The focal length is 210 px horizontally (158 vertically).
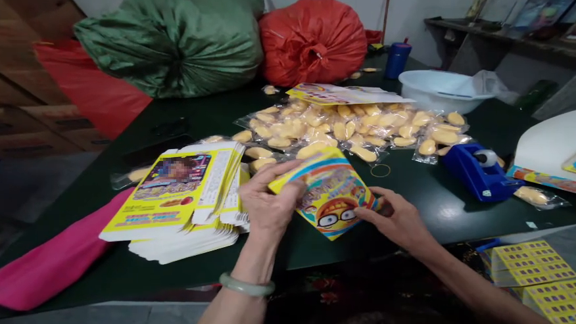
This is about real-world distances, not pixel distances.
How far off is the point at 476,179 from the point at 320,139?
1.127ft

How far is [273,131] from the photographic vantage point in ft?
1.720

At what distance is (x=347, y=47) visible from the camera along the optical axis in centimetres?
68.5

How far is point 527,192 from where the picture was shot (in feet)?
1.026

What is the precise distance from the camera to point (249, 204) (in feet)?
0.777

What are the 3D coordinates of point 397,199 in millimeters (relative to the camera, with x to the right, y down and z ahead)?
(156, 71, 269)

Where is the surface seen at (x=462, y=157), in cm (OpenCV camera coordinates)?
(35.3, -1.5, 36.4)

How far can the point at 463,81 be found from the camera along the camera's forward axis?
608mm

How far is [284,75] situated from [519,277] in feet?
3.896

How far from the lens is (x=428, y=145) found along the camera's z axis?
1.507 ft

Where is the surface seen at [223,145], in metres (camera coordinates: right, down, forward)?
(-0.116, -0.040, 0.429)

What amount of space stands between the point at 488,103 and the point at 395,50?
0.617 m

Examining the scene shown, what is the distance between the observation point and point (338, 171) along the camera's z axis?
0.257 m

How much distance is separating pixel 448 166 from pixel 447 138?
3.69 inches

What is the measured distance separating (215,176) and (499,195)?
50.0 cm

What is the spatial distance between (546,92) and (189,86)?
2.419 m

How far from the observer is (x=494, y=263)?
0.587 m

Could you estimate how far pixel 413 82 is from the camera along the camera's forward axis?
0.591 metres
